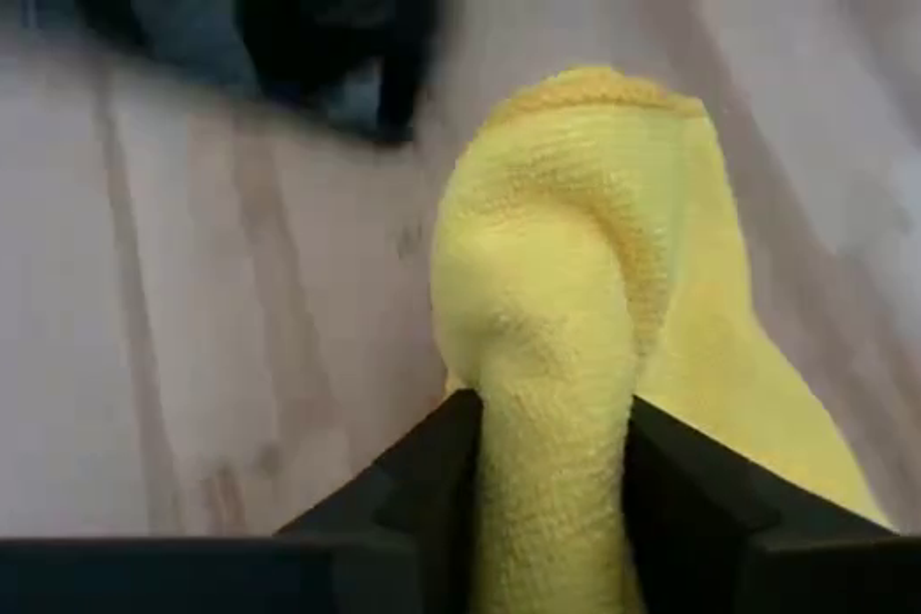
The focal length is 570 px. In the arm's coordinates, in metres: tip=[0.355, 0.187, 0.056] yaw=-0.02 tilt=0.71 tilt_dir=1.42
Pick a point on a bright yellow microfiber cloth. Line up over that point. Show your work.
Bright yellow microfiber cloth: at (590, 263)
Where the gripper would land: (549, 415)
Gap right in the picture ≈ 0.003 m
Gap up in the picture ≈ 0.022 m
Picture right, in the arm's axes = (cos(yaw), sin(yaw)) = (cos(-0.02), sin(-0.02)) = (1.000, -0.020)
Picture up, in the arm's axes = (-sin(yaw), cos(yaw)) = (0.020, 1.000)
Move = gap right × picture right + gap up × picture up = 0.003 × (1.000, -0.020) + 0.022 × (0.020, 1.000) = (0.003, 0.022) m
Goal = tip + move = (0.355, 0.187) + (0.003, 0.022) = (0.358, 0.209) m
Length of the move = √(0.003² + 0.022²) = 0.022 m
Lined up to begin with (within 0.02 m)? 0.022 ≥ 0.02, so no
